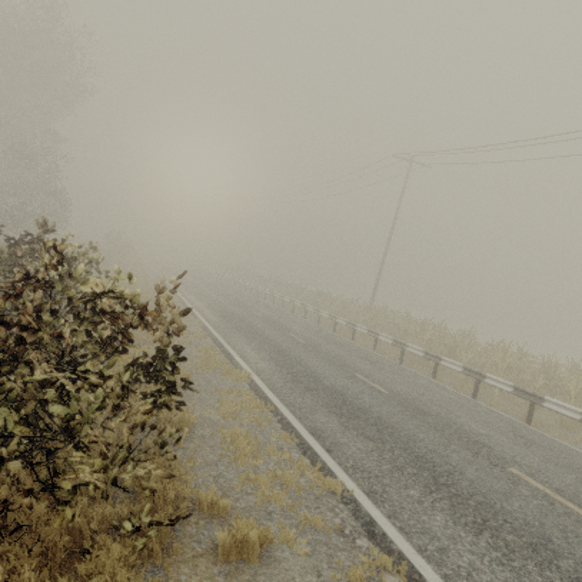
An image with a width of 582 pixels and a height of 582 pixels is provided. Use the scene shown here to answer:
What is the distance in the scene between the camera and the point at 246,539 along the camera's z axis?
4.99 metres

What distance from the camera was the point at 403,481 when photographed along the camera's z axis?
24.8 feet

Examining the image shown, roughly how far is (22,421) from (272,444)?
4.52 m

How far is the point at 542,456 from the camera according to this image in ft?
34.1

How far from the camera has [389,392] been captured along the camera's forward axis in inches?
514

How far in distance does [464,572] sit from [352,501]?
5.29 ft

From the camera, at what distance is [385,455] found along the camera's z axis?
333 inches

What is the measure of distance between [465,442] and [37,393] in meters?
8.68

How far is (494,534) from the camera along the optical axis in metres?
6.52

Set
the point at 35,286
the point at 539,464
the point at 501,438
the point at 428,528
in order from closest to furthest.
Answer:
the point at 35,286, the point at 428,528, the point at 539,464, the point at 501,438

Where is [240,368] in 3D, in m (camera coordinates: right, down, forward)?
(-1.49, 2.18, 12.84)

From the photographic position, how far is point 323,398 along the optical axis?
442 inches

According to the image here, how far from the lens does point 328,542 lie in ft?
18.9

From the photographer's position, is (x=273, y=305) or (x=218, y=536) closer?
(x=218, y=536)

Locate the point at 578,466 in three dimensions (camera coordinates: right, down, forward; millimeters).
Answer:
(5755, 3593, 10348)

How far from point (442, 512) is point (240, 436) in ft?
10.4

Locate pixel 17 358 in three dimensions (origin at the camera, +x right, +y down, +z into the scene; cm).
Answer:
(-259, 64, 401)

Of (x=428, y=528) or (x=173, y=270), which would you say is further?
(x=173, y=270)

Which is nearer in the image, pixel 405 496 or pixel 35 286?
pixel 35 286

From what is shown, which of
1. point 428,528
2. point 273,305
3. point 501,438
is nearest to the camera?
point 428,528

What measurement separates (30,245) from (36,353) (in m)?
5.40
